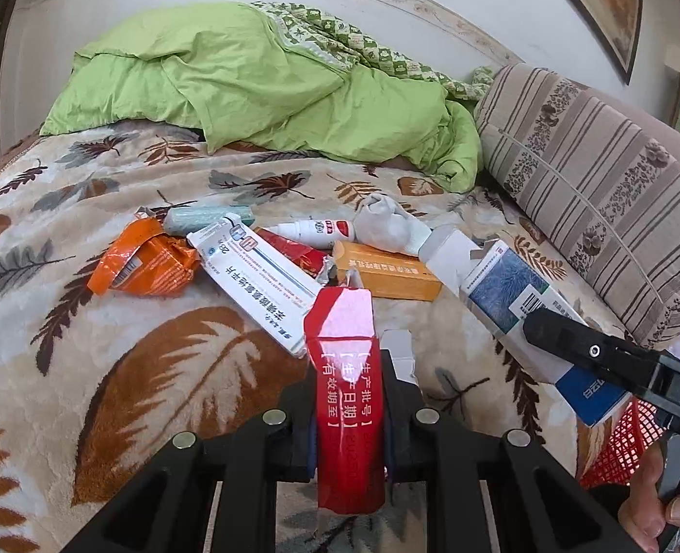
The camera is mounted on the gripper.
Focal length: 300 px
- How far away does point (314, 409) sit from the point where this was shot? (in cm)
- 8.3 centimeters or so.
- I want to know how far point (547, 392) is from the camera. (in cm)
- The depth is 21.3 centimeters.
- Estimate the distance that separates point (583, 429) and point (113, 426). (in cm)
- My estimate is 37.5 centimeters.
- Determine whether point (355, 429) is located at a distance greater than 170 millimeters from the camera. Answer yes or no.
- no
